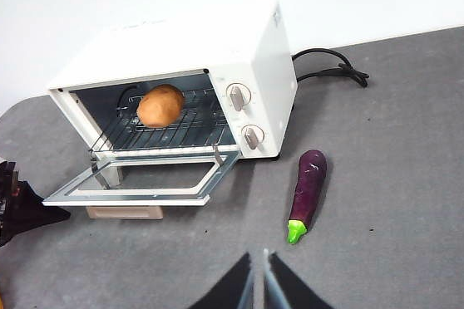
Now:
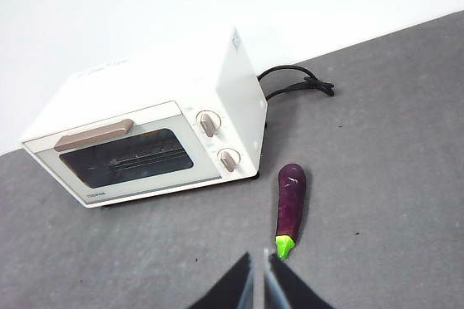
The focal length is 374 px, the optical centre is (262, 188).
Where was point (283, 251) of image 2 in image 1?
[293, 235]
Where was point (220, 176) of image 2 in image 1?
[241, 152]
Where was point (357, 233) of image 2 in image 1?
[371, 230]
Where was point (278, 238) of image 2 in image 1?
[290, 222]
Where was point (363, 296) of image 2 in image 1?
[369, 292]
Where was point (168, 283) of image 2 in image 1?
[175, 250]
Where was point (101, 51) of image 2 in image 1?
[137, 8]
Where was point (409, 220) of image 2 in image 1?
[426, 224]
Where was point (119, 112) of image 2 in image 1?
[148, 73]
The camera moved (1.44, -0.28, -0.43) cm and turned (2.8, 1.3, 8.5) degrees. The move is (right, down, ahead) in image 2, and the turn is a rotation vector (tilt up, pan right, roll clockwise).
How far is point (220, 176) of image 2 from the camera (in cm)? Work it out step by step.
Same point in image 1: (241, 152)
Lens distortion: small
Corrected for the turn = (241, 152) rotated by (-2.8, -1.3, -8.5) degrees = (229, 174)
Disparity in x = 229 - 220 = 9 px, too small to triangulate
Estimated depth: about 63.6 cm
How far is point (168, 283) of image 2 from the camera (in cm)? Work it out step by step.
Same point in image 1: (175, 250)
Lens distortion: small
Corrected for the turn = (175, 250) rotated by (-2.8, -1.3, -8.5) degrees = (177, 282)
Disparity in x = 177 - 168 = 9 px, too small to triangulate
Estimated depth: about 56.8 cm
